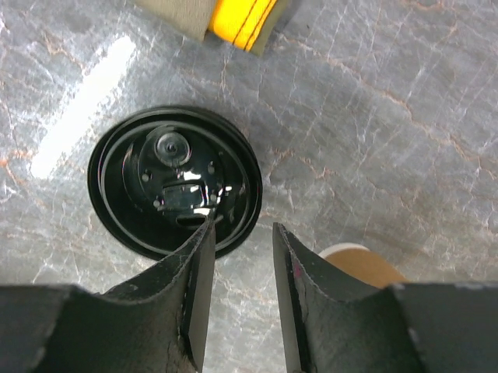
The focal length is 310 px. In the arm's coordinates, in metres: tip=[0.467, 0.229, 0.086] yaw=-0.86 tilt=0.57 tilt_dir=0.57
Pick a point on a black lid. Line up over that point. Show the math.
Black lid: at (173, 167)
Going straight down, the gripper lands at: (241, 217)
Offset right in the image ≈ -0.037 m
Offset up in the image ≈ 0.024 m
Image right, in the arm's axes = (cos(yaw), sin(yaw)) = (cos(-0.86), sin(-0.86)) = (0.652, -0.758)
Image up, in the arm's axes = (-sin(yaw), cos(yaw)) = (0.758, 0.652)
Move = offset right · image right + offset up · image up = -0.037 · (0.652, -0.758) + 0.024 · (0.758, 0.652) = (-0.006, 0.044) m
Target = tip + move = (0.467, 0.229) + (-0.006, 0.044) = (0.461, 0.273) m
Length of the move = √((-0.006)² + 0.044²) = 0.044 m
Lined up to begin with (within 0.02 m)? 0.044 ≥ 0.02, so no
